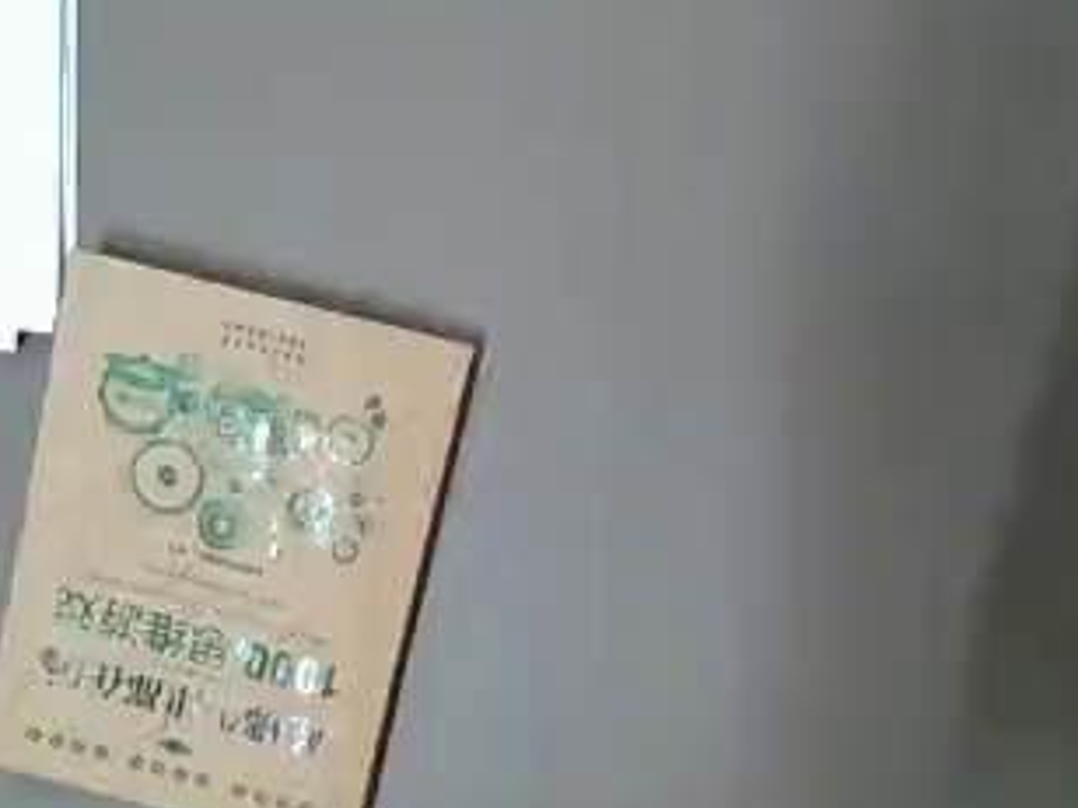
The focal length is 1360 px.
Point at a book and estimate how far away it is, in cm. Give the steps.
Location: (243, 449)
Opposite edges: (156, 805), (276, 298)
Apparent span = √((276 − 156)² + (805 − 298)²) = 521 px
Real span ≈ 23.2 cm
Depth = focal length × real span / apparent span = 1360 × 23.2 / 521 = 60.6 cm
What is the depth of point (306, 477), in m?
0.571
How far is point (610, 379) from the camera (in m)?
0.574
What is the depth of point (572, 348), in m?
0.572
